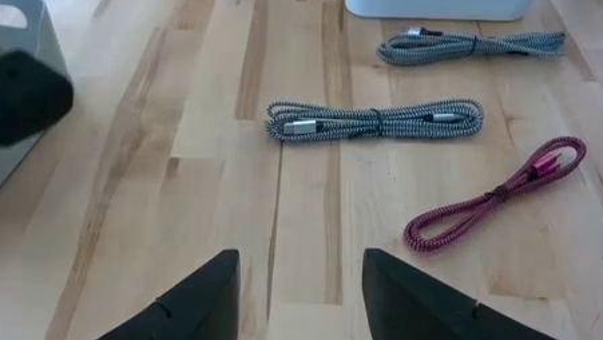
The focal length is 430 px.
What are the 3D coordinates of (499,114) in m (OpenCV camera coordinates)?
(0.162, -0.045, 0.375)

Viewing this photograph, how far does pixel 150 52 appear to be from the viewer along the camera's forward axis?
423 millimetres

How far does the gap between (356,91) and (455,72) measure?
9.4 cm

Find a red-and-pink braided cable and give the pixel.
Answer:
(494, 196)

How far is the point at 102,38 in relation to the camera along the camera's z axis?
43.8 cm

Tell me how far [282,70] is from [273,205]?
15.3 centimetres

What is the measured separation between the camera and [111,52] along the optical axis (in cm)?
42.3

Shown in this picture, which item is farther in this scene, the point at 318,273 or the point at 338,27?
the point at 338,27

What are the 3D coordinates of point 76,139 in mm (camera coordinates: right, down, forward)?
(-188, -25, 346)

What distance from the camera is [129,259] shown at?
278mm

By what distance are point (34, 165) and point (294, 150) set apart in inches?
8.22

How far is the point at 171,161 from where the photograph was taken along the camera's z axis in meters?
0.33

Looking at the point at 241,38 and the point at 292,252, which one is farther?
the point at 241,38

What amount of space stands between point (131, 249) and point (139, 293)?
34mm

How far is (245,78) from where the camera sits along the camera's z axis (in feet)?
1.31

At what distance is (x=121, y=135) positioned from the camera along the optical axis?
35.0 centimetres

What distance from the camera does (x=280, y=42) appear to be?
43.5 cm

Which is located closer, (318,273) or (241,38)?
(318,273)
